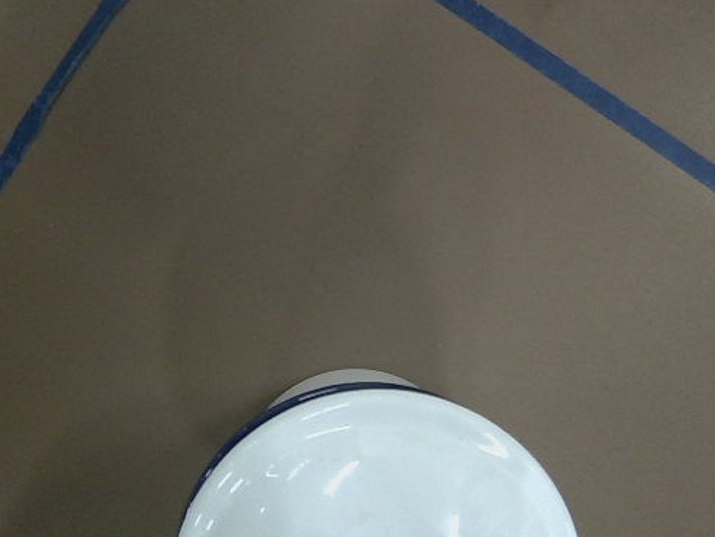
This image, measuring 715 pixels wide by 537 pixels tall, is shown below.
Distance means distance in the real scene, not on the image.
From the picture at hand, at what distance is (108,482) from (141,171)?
0.439ft

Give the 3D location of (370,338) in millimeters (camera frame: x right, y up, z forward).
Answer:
(6, -30, 292)

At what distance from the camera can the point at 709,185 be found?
0.300 meters

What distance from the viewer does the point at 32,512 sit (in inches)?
11.17

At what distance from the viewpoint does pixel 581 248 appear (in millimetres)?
297

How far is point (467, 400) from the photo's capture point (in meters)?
0.293

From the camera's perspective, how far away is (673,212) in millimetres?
299

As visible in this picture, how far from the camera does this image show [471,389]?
29.3 centimetres

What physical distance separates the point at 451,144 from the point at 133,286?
0.149m

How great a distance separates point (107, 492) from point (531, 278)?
205 millimetres

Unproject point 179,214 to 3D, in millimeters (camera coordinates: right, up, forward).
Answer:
(-77, 23, 291)

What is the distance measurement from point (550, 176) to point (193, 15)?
0.168m

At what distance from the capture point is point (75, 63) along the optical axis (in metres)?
0.290

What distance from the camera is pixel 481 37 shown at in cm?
29.8

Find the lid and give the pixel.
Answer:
[376, 512]
